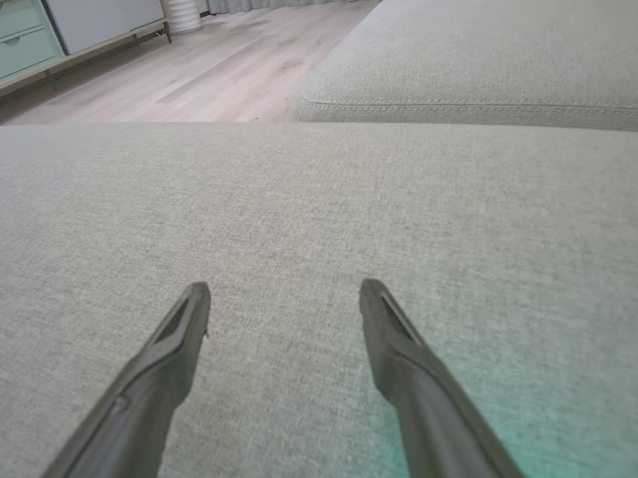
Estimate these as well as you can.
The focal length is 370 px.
* **closest to lens, pixel column 140, row 409 or pixel column 54, row 16:** Pixel column 140, row 409
* **pixel column 226, row 77 range from camera:** 179.9 centimetres
* **pixel column 189, row 44 ↔ pixel column 226, row 77 distance:** 103.0 centimetres
* **estimated depth of pixel column 279, row 173:** 20.6 centimetres
* **distance camera to pixel column 331, row 101:** 44.1 centimetres
* **farther from camera (pixel column 189, row 44 vs pixel column 106, row 303):** Pixel column 189, row 44
* **Distance (pixel column 54, row 16, pixel column 106, row 303):** 242.2 centimetres
* **Euclidean pixel column 279, row 173–pixel column 140, row 409:** 15.8 centimetres
